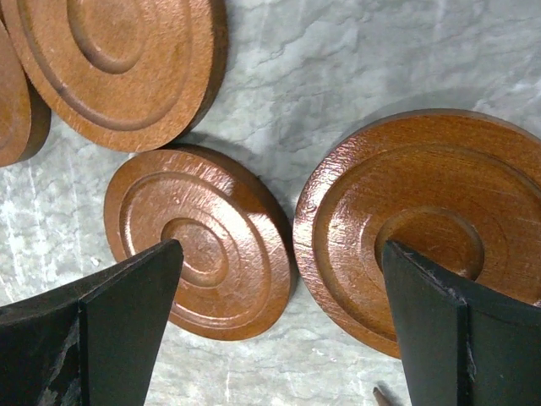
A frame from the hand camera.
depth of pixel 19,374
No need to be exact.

7 cm

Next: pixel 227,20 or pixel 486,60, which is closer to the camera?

Pixel 486,60

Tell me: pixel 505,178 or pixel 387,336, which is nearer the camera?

Pixel 505,178

